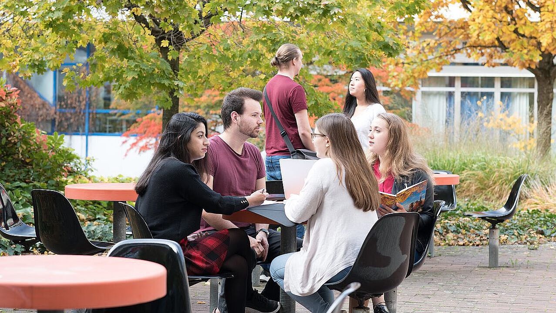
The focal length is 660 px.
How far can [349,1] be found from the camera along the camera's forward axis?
7359 millimetres

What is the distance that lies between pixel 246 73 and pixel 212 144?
522cm

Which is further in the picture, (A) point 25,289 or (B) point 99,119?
(B) point 99,119

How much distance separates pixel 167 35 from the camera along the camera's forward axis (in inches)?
324

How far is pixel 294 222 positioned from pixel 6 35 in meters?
6.35

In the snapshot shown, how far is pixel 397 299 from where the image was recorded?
5516 mm

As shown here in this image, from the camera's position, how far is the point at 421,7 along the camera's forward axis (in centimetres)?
864

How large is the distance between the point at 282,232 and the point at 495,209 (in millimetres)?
8237

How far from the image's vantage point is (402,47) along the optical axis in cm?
868

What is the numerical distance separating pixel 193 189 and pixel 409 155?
1.44 metres

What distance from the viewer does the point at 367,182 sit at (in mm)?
3441

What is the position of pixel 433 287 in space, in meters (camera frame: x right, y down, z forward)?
(1.43, 1.20, 6.10)

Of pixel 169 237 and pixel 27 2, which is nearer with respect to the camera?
pixel 169 237

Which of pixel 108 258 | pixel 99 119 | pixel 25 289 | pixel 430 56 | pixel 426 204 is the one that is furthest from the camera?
pixel 99 119

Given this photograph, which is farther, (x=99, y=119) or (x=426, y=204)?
(x=99, y=119)

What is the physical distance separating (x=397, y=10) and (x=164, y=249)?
674cm

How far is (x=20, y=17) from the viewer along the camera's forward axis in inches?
336

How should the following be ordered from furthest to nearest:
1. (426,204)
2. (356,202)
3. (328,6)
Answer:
1. (328,6)
2. (426,204)
3. (356,202)

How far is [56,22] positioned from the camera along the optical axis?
22.7ft

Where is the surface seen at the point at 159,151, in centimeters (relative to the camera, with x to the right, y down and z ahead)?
(-68, -3, 382)

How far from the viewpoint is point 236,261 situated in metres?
3.83

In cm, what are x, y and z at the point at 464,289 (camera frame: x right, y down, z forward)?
(169, 120, 599)

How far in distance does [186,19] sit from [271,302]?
3744mm
